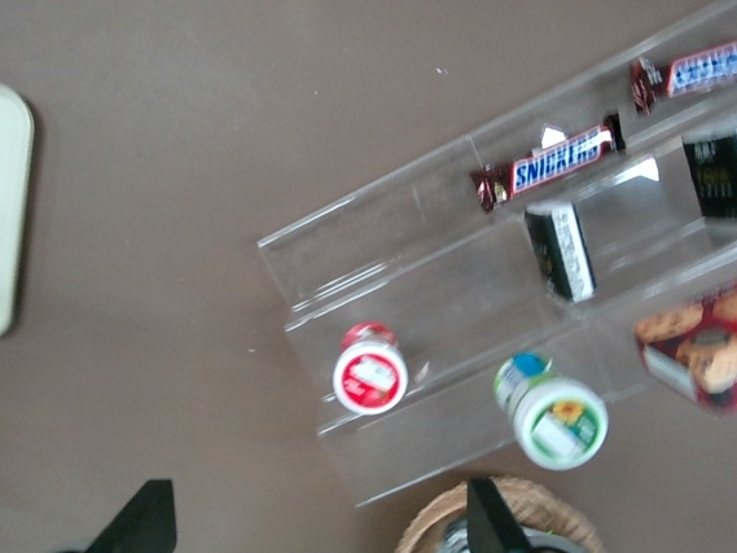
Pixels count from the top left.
Along the gripper's forward direction, how far do the fingertips have left to the cookie box located at (x=701, y=346)? (Unit: inches)
Answer:
Roughly 6.8in.
From the hand camera, give the cookie box located at (x=701, y=346)'s vertical offset from the gripper centerline. (Unit: inches)
Answer:
Target offset 0.3in up.
Sideways adjustment for the cookie box located at (x=701, y=346)? (Unit: inches)
Answer:
9.3in to the right, more or less.
